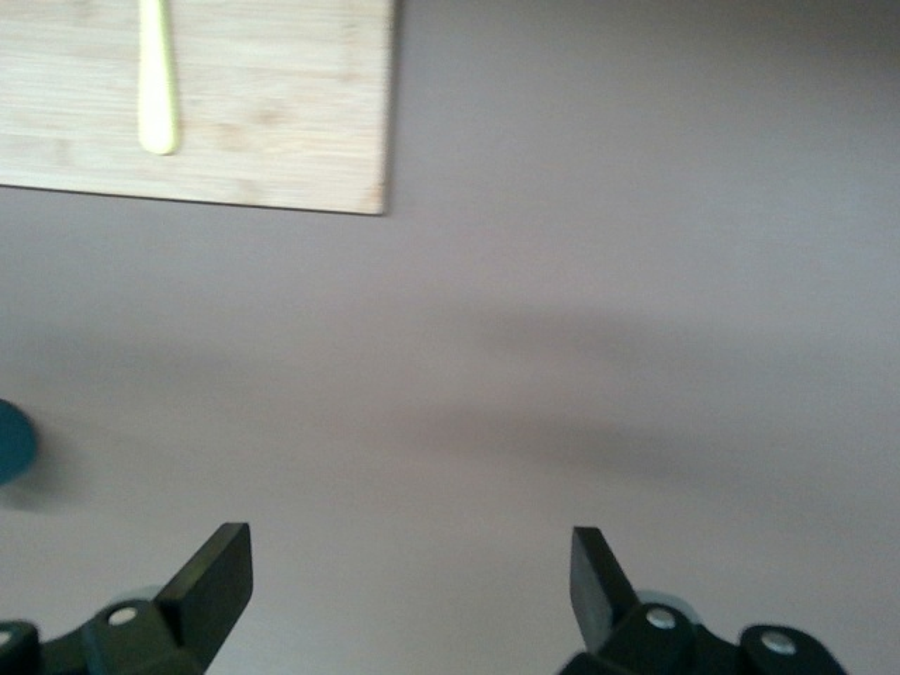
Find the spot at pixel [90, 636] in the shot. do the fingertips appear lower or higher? higher
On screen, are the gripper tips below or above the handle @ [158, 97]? below
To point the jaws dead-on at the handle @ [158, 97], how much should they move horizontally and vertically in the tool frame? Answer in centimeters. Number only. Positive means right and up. -19.7, 20.5
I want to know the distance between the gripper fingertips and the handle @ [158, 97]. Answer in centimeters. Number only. 37.6
